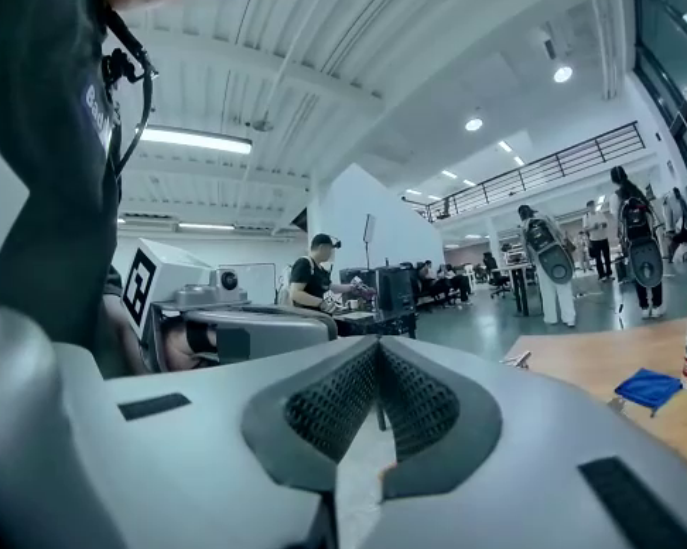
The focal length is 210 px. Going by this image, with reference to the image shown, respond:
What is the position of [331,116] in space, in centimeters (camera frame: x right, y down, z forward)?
(-19.1, -167.2, 193.0)

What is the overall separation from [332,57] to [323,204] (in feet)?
6.56

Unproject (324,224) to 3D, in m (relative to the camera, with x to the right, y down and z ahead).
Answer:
(-0.291, -0.724, 3.077)

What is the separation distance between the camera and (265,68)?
1.12 metres

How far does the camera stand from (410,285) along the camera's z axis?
396.4cm

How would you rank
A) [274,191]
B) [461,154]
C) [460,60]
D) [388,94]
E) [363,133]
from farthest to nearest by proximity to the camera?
[461,154] > [274,191] > [363,133] > [388,94] > [460,60]

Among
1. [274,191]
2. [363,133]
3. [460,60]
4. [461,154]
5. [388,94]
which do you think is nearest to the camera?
[460,60]

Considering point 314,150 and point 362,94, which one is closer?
point 362,94

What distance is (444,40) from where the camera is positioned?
34.77 inches

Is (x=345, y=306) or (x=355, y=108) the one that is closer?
(x=355, y=108)

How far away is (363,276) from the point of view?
3420mm

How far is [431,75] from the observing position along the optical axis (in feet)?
3.62

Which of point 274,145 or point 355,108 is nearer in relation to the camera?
point 355,108

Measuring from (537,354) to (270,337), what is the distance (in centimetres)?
103.9

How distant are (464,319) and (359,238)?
90.23 inches

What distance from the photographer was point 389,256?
4.18m

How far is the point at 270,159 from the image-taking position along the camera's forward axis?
8.837ft

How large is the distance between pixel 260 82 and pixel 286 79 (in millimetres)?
352

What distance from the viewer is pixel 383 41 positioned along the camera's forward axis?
101.6 cm

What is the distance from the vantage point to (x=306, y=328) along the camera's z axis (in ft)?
0.45

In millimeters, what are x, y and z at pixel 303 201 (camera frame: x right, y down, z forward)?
(-780, -1330, 3844)

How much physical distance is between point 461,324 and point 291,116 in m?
3.62

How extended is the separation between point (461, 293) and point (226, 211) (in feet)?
18.20
